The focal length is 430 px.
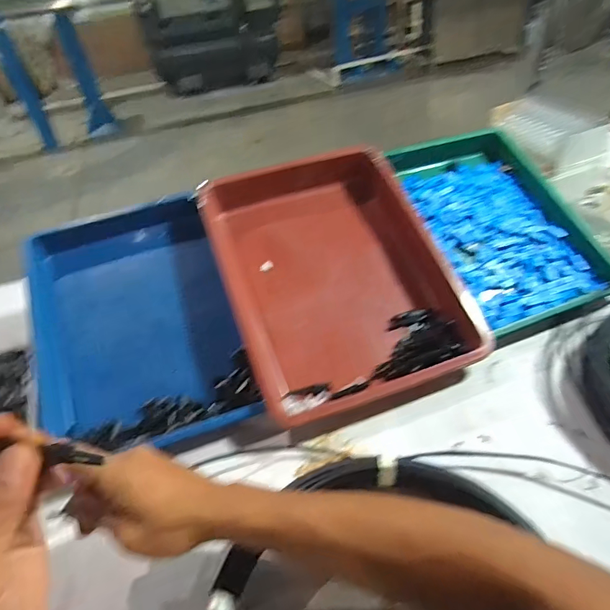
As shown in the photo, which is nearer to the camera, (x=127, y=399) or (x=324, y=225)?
(x=127, y=399)

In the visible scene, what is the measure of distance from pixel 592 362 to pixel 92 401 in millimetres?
548

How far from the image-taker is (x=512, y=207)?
63.7 cm

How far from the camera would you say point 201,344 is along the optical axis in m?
0.535

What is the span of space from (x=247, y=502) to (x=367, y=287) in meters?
0.313

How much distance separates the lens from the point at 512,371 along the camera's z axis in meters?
0.498

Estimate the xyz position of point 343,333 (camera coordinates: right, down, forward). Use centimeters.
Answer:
(4.7, 3.6, 53.4)

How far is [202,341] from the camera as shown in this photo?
0.536m

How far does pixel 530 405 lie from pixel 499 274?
0.616 feet

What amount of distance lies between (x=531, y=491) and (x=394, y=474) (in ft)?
0.439

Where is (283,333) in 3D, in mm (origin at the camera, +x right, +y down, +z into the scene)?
(-26, 35, 527)

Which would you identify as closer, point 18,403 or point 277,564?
point 277,564

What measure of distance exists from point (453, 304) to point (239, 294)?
0.267 metres

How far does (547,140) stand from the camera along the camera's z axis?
2.154ft

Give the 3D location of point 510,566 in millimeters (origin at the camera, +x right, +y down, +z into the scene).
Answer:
(124, 158, 260)

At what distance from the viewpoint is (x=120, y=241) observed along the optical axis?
0.568 m

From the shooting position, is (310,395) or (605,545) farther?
(310,395)

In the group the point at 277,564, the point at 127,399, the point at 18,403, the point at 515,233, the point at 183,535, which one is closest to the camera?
the point at 183,535

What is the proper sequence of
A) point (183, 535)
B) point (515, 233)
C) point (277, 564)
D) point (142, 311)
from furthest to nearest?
point (515, 233), point (142, 311), point (277, 564), point (183, 535)

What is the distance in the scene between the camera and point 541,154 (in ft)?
2.207

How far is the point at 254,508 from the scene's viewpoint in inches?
12.56

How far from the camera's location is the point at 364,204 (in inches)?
25.39

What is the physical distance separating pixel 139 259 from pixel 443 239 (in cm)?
41.3
